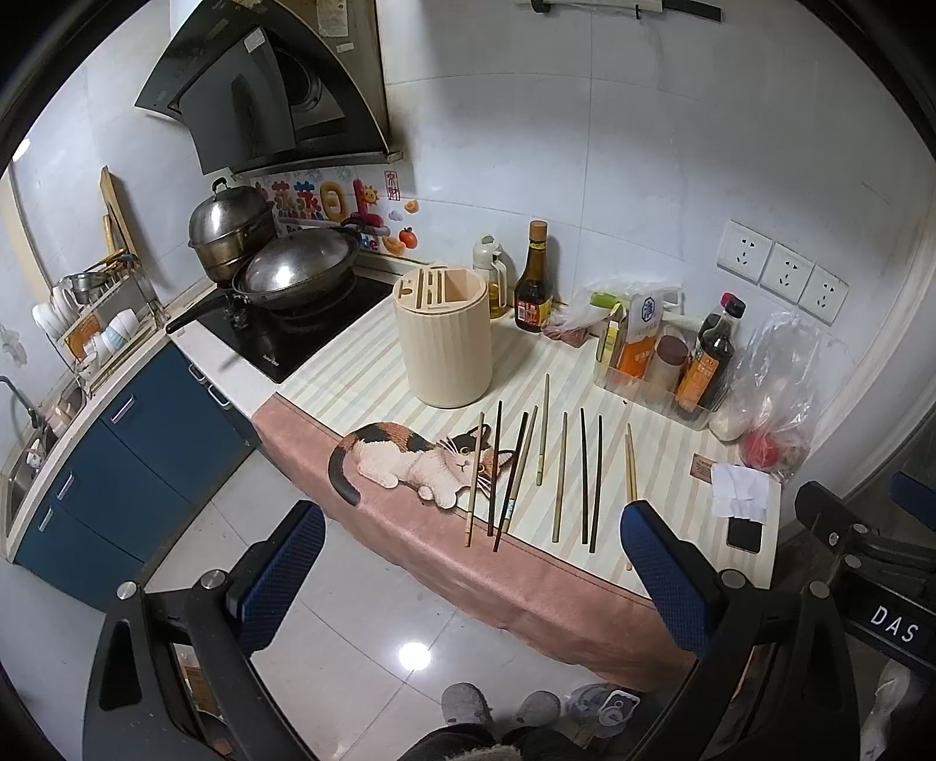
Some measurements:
**Question:** Set the gripper width for the cream utensil holder: how wide is it, in cm?
**Answer:** The width across the cream utensil holder works out to 14.2 cm.

**Question:** Give me the range from the camera to the wok. In cm, please.
**Answer:** The camera is separated from the wok by 71.1 cm.

**Question:** Okay, the dark sauce bottle versus the cream utensil holder: which one's closer to the camera?
**Answer:** Of the dark sauce bottle and the cream utensil holder, the one in front from the camera's view is the cream utensil holder.

**Question:** Tell me the distance from the camera to the plastic bag. In cm, please.
**Answer:** The depth of the plastic bag is 44.6 cm.

